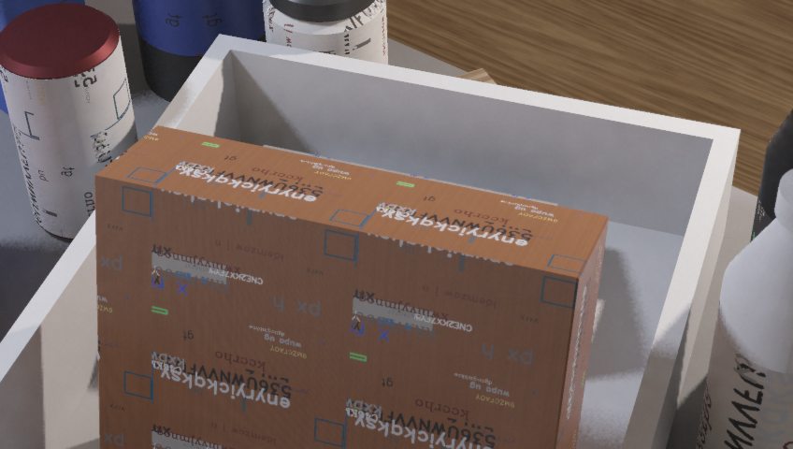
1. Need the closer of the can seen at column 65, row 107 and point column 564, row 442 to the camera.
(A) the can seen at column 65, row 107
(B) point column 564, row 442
(B) point column 564, row 442
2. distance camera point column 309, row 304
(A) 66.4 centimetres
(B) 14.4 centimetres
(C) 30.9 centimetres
(A) 66.4 centimetres
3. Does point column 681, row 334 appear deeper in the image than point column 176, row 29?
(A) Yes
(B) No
(B) No
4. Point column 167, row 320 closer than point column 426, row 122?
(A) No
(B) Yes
(B) Yes
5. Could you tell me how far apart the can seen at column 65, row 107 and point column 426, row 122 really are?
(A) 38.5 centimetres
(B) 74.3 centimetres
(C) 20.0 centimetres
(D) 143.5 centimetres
(C) 20.0 centimetres
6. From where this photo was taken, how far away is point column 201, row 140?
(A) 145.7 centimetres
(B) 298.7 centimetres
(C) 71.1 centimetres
(C) 71.1 centimetres
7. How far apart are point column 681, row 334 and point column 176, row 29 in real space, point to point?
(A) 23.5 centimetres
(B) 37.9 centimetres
(B) 37.9 centimetres
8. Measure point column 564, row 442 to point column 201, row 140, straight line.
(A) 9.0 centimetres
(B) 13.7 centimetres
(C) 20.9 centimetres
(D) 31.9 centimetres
(C) 20.9 centimetres
